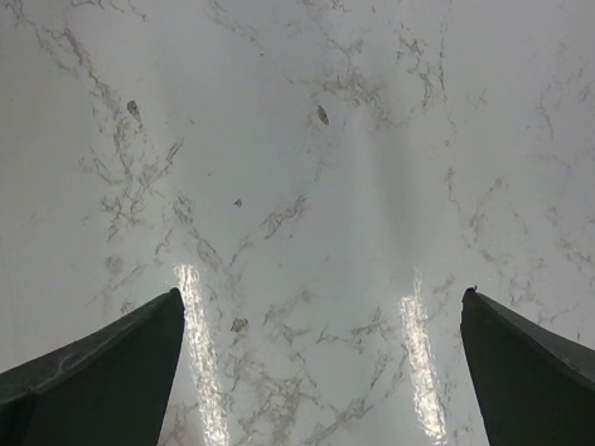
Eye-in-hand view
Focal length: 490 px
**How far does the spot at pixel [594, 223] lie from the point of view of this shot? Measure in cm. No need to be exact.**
30

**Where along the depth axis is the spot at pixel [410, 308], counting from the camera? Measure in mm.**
320

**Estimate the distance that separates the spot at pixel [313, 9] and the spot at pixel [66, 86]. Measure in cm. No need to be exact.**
18

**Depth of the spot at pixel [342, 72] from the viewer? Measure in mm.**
324

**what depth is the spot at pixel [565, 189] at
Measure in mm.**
306

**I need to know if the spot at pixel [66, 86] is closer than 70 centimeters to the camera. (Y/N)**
Y

